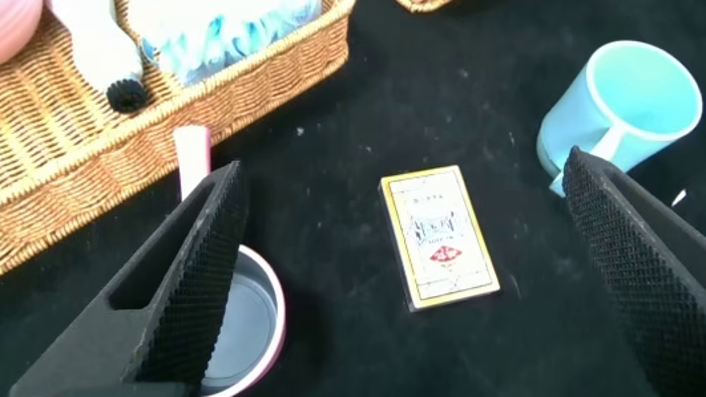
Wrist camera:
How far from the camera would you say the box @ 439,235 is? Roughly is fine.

~30 cm

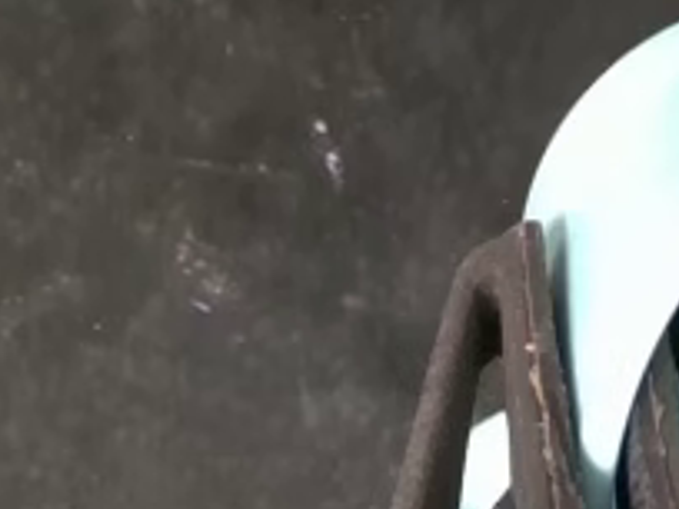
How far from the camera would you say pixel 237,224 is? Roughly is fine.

~18 cm

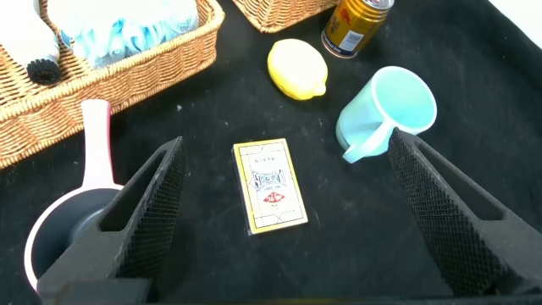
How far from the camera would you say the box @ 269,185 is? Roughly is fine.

~29 cm

